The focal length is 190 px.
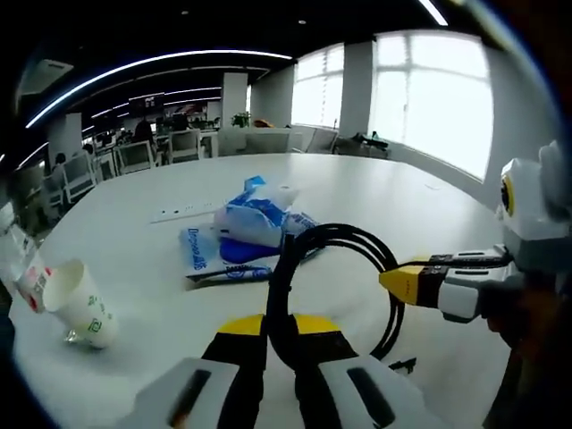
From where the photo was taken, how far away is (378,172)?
868 mm

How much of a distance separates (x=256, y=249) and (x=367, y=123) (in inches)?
97.90

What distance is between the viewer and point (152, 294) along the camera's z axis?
0.184m

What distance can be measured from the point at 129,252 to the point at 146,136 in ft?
7.686

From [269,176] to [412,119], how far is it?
6.522ft

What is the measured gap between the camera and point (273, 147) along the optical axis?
105.3cm

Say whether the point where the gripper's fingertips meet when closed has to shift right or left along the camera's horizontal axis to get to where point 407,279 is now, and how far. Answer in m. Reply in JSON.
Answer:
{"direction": "right", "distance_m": 0.096}

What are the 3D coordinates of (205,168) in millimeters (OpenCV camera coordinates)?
(-316, -226, 678)

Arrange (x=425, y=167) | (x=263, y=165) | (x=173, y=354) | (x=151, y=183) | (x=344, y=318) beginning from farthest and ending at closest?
(x=425, y=167), (x=263, y=165), (x=151, y=183), (x=344, y=318), (x=173, y=354)

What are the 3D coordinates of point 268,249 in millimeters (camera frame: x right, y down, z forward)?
(-23, 34, 263)

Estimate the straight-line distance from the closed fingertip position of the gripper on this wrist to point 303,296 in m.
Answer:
0.099

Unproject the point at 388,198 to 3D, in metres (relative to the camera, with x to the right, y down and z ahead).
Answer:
(0.331, -0.085, 0.533)

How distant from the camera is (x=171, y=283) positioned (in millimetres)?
205

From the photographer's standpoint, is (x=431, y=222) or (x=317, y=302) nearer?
(x=317, y=302)

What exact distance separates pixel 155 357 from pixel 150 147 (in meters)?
2.330

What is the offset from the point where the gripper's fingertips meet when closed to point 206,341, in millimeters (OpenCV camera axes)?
(-76, 65, 25)

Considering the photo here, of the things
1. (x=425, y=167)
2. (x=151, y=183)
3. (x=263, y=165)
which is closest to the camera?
(x=151, y=183)

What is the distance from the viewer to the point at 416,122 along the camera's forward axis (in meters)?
1.456

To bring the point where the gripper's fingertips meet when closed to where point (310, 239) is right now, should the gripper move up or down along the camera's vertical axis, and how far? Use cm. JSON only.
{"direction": "up", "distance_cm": 3.9}

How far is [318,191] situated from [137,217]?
47.4cm

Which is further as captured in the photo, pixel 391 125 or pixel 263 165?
pixel 391 125

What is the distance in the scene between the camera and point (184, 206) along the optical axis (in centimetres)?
38.4

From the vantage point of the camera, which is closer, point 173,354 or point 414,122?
point 173,354

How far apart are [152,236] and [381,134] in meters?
2.502

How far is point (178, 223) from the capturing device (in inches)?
12.85

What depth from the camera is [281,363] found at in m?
0.141

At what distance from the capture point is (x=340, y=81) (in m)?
2.276
